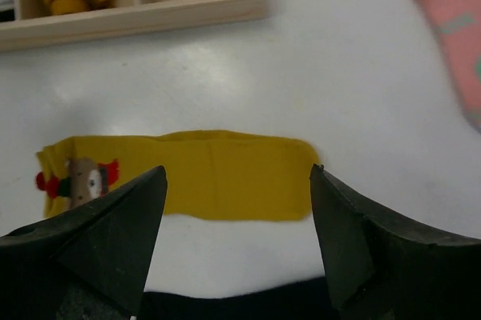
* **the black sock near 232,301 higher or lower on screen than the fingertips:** lower
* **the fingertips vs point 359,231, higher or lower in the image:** higher
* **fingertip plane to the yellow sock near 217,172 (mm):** 87
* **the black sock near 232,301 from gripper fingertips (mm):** 218
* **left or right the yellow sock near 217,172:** left
